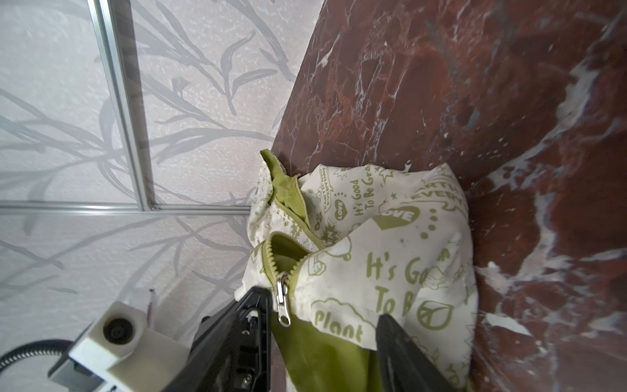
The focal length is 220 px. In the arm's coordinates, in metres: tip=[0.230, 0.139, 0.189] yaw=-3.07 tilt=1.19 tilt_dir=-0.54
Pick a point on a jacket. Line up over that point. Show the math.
Jacket: at (390, 244)
Going straight down, the gripper lands at: (508, 274)
Error right in the picture ≈ -0.018 m
Error up in the picture ≈ 0.025 m
Picture right, in the arm's axes = (cos(yaw), sin(yaw)) = (cos(-3.07), sin(-3.07)) = (-0.997, -0.072)
Picture up, in the arm's axes = (-sin(yaw), cos(yaw)) = (0.072, -0.997)
Move = error right × picture right + error up × picture up = -0.018 × (-0.997, -0.072) + 0.025 × (0.072, -0.997) = (0.020, -0.024) m
Goal = tip + move = (0.230, 0.139) + (0.020, -0.024) = (0.250, 0.115) m
Distance to move = √(0.020² + (-0.024)²) = 0.031 m
Lined up to begin with (within 0.02 m)? 0.031 ≥ 0.02, so no
